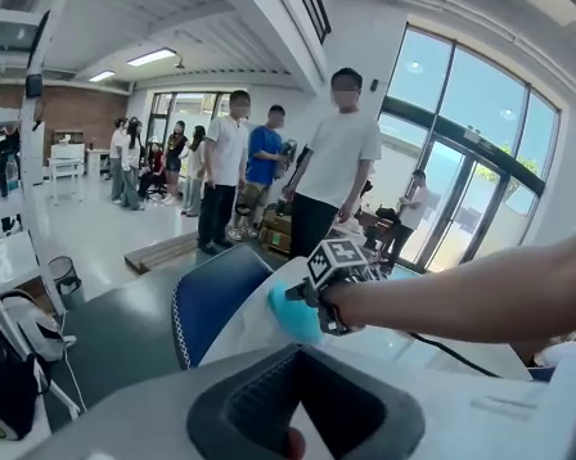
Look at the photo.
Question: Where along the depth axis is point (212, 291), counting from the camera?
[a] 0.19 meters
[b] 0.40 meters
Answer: [b]

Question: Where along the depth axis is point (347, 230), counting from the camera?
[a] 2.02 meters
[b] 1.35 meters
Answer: [a]

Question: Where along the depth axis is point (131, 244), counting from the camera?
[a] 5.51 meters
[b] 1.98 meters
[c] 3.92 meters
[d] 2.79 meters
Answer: [b]

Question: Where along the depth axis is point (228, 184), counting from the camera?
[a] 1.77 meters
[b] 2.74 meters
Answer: [a]

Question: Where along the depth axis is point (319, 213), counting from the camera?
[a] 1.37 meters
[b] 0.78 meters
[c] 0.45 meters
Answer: [a]

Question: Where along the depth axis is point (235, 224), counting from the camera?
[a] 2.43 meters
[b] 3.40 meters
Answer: [a]

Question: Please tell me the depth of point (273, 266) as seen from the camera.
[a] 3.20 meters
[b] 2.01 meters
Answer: [b]

